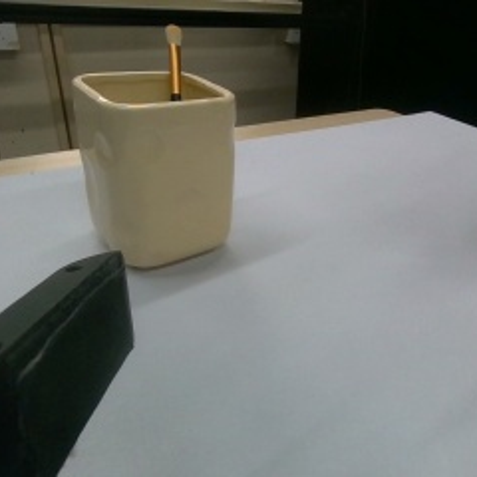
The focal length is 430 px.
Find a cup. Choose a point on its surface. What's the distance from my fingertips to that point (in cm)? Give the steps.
Where the fingertips would meet: pixel (325, 267), depth ≈ 11.4 cm
Cup: pixel (156, 142), depth ≈ 23.9 cm
Forward = object depth - fingertip depth = 23.9 - 11.4 = 12.5 cm
Right of the fingertips ≈ -8.3 cm
Down from the fingertips ≈ -6.1 cm
Total distance = √(forward² + right² + down²) = √(12.5² + (-8.3)² + (-6.1)²) = 16.2 cm
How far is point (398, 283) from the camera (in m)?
0.303
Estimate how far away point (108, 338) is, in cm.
7.6
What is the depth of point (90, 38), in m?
1.308
